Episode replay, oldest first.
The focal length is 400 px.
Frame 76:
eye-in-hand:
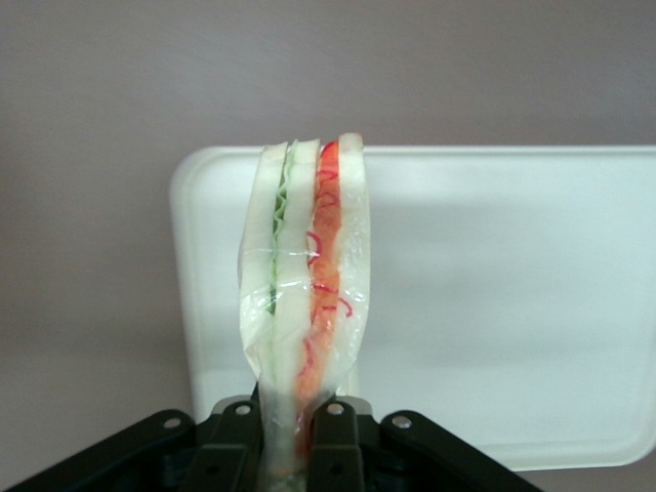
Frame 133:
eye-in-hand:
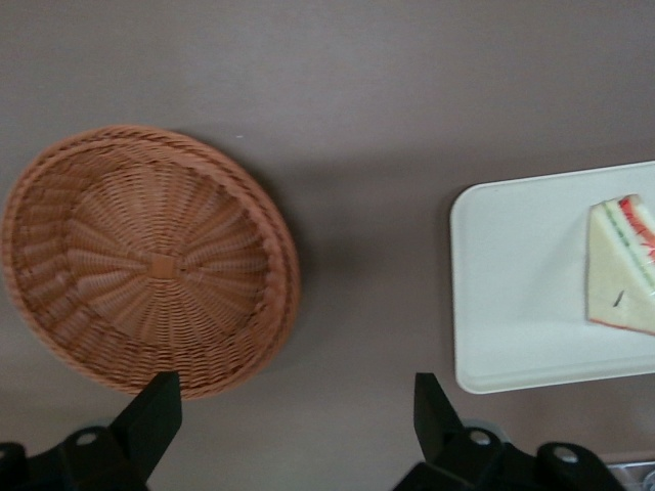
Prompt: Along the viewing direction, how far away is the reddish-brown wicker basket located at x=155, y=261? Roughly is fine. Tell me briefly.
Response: It's about 43 cm away.

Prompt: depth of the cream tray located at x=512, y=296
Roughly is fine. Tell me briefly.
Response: I'd estimate 46 cm.

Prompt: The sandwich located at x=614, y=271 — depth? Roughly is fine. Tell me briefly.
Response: It's about 45 cm away.

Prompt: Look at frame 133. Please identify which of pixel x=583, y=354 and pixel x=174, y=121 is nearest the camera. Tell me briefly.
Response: Should be pixel x=174, y=121.

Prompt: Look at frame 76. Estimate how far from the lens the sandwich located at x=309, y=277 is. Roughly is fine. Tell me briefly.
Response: Approximately 13 cm.

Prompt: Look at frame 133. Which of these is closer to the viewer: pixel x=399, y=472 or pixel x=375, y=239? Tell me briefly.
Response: Pixel x=375, y=239 is nearer the lens.

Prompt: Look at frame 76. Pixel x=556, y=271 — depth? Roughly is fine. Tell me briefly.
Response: Its depth is about 30 cm.

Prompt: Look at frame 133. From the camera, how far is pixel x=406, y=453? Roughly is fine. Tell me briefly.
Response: I'd estimate 54 cm.

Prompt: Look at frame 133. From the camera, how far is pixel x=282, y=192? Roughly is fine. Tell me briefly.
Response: Roughly 42 cm from the viewpoint.

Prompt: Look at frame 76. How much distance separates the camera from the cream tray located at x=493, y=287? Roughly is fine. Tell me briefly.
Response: The depth is 30 cm.

